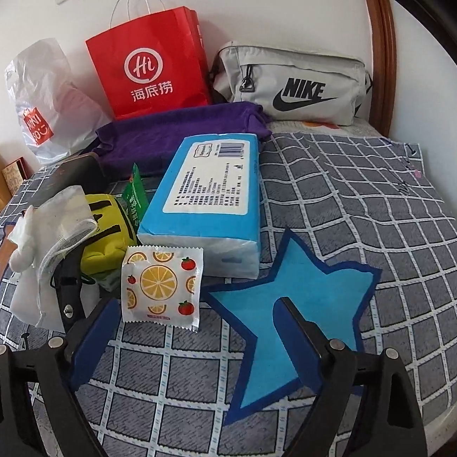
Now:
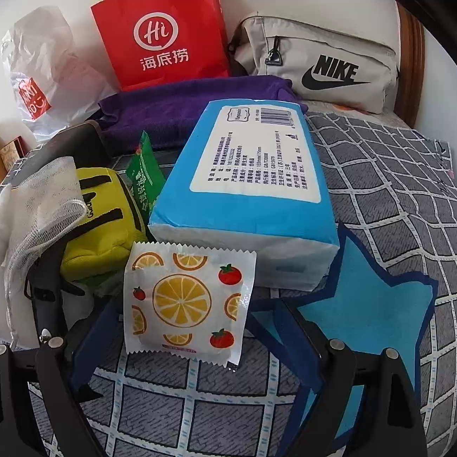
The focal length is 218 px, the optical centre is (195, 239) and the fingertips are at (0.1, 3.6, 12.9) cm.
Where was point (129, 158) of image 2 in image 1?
[124, 183]
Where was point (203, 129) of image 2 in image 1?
[176, 165]
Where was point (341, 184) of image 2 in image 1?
[293, 197]
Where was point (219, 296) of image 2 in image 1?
[182, 278]
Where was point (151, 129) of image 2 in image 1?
[140, 161]
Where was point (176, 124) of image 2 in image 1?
[160, 156]
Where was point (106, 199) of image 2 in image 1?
[108, 218]
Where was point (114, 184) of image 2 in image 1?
[114, 206]
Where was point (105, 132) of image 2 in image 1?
[104, 162]
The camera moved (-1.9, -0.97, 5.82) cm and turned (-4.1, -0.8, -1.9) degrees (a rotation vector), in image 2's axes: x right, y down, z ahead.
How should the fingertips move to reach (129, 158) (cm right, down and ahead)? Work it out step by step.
Match in image 1: (124, 183)
Lens distortion: small
With the camera's turn undone = (124, 183) rotated by (4.1, 0.8, 1.9) degrees = (128, 164)
Disparity in y = 164 − 158 = 6 px, too small to triangulate
Estimated depth ≈ 24.3 cm
Right of the camera ≈ -8.1 cm
Down from the camera ≈ -9.9 cm
From the fingertips = (right, down, depth) − fingertips = (-8.1, -9.9, 24.3) − (0.1, 3.6, 12.9) = (-8.2, -13.5, 11.4) cm
Between the fingers? no
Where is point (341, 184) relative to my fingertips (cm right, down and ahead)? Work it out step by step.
Match in image 1: (293, 197)
Lens distortion: too large to triangulate
Estimated depth ≈ 16.3 cm
Right of the camera ≈ 13.5 cm
Down from the camera ≈ -5.1 cm
From the fingertips = (right, down, depth) − fingertips = (13.5, -5.1, 16.3) − (0.1, 3.6, 12.9) = (13.4, -8.7, 3.4) cm
Between the fingers? no
